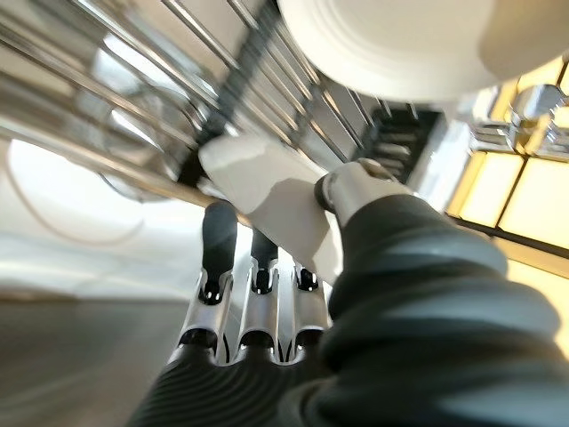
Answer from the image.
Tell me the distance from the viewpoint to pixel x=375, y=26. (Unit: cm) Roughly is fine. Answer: I'd say 20cm.
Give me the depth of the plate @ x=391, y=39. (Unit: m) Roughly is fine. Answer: I'd say 0.20m.
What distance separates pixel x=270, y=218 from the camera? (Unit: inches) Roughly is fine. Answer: About 5in.
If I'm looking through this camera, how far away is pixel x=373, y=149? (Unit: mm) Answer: Pixel x=373, y=149 sits about 316mm away.
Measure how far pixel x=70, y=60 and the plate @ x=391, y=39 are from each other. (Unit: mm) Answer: roughly 206mm
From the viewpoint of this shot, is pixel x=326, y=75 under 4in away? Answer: No
